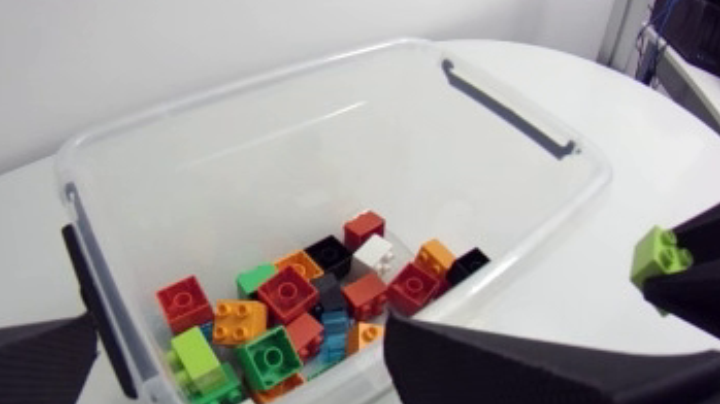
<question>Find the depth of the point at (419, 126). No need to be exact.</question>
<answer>Approximately 38 centimeters</answer>
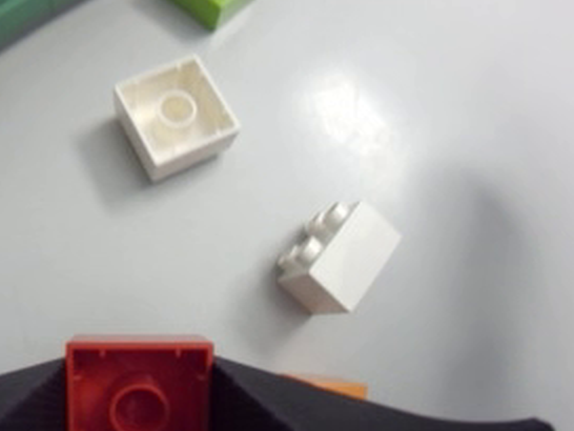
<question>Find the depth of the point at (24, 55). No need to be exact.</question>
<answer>Approximately 16 centimeters</answer>
